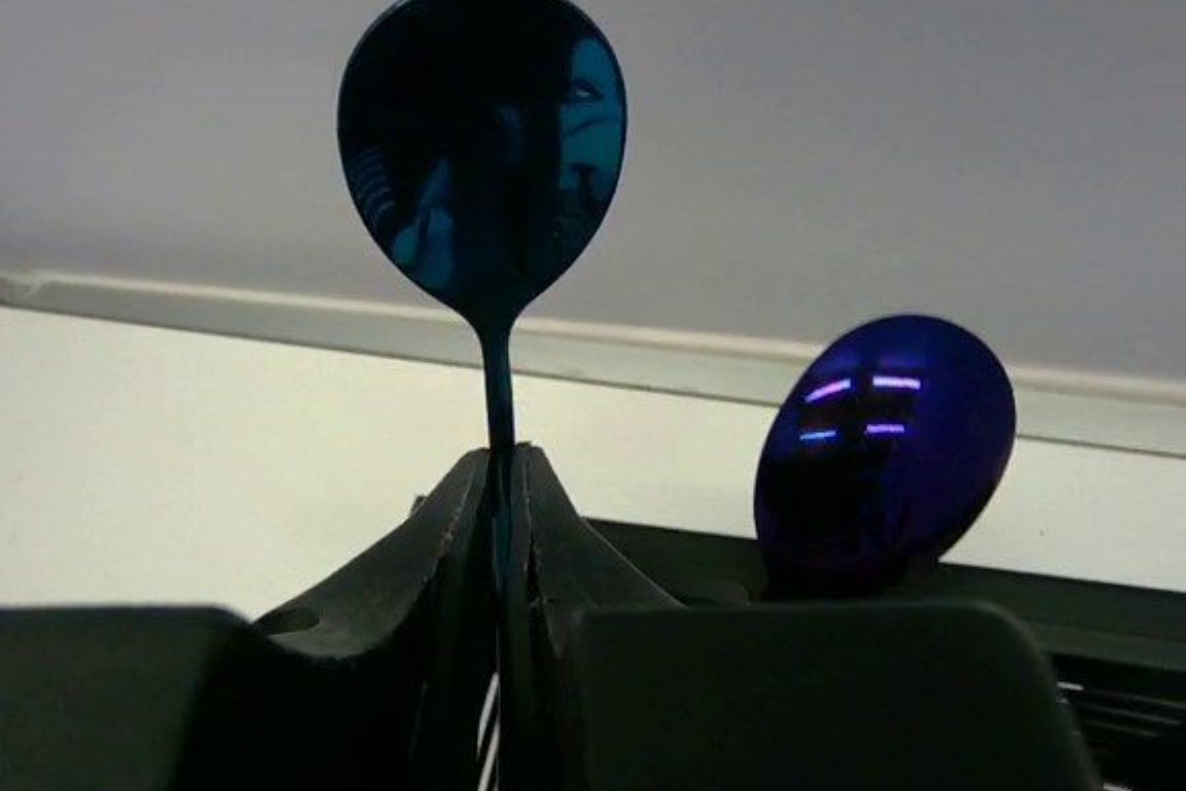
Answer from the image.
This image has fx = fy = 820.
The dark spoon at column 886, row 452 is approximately 4.1 centimeters in width.
